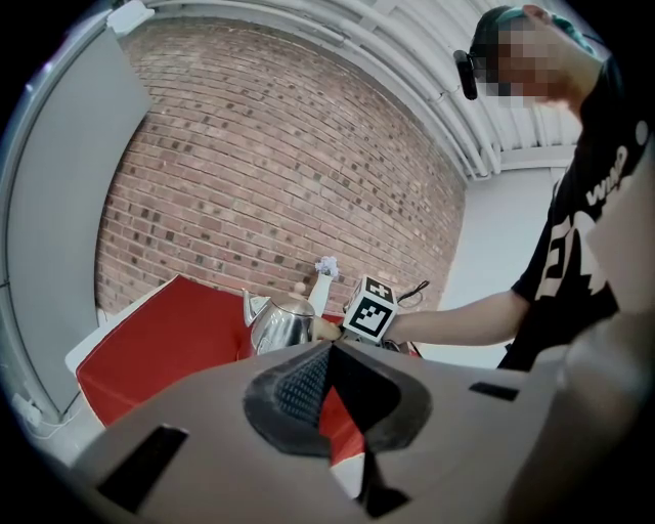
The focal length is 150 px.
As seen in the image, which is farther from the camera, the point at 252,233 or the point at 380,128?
the point at 380,128

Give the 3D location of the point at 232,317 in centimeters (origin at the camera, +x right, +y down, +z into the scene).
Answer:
(-34.9, 20.8, 49.5)

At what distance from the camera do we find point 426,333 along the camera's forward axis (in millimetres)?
222

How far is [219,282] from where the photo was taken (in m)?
0.657

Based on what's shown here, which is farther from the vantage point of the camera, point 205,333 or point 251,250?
point 251,250

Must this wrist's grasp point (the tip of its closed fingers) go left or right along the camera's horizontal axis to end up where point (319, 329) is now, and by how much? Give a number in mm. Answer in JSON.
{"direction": "left", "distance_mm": 25}

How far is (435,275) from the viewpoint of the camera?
133.8cm

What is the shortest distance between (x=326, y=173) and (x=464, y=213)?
1774 mm

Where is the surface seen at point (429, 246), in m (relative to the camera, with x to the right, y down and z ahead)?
(0.897, -0.133, 1.225)

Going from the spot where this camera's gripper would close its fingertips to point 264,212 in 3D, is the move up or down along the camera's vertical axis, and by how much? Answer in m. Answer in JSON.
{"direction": "up", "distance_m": 0.288}

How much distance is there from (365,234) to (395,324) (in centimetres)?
75.1

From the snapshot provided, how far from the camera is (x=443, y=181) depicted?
1.217 m

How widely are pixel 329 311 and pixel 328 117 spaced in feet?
3.875

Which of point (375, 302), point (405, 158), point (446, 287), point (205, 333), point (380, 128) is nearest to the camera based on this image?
point (375, 302)

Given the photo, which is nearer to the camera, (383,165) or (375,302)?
(375,302)

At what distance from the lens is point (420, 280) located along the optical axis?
1241mm

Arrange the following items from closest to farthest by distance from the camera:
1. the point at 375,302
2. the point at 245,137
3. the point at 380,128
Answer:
the point at 375,302 → the point at 245,137 → the point at 380,128

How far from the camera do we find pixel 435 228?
4.034 feet

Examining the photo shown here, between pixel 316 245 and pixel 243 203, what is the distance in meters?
0.424

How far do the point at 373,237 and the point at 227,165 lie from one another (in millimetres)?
903

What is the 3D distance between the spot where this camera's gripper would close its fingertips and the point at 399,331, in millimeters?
191

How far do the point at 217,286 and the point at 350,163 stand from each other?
38.79 inches

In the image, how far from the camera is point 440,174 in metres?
1.185

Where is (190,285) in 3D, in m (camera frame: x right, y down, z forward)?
(-0.619, 0.108, 0.558)

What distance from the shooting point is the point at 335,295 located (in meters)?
0.918

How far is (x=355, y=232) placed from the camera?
2.971ft

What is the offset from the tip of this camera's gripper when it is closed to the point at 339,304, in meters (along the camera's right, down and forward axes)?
(0.061, 0.218, 0.831)
